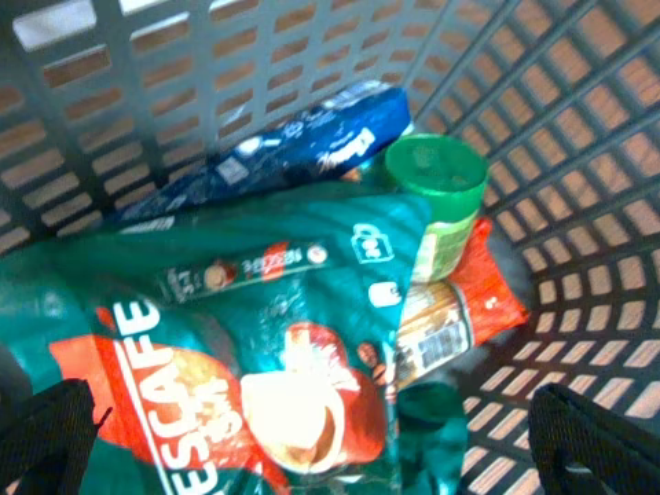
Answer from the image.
Q: The spot at column 128, row 278 and the spot at column 497, row 336: which is further from the camera? Answer in a sentence.
A: The spot at column 497, row 336 lies farther out.
Q: Please report the distance between the lens and the spot at column 161, row 85. A rough figure will do. Tell me briefly.
A: About 19 centimeters.
Q: The spot at column 638, row 429: less than 10 centimeters from camera? Reply YES or NO.
A: YES
Q: Compared to the spot at column 184, row 388, how much farther from the lens is the spot at column 609, row 182? A rough figure will do. Tell me briefly.
A: Something like 10 centimeters.
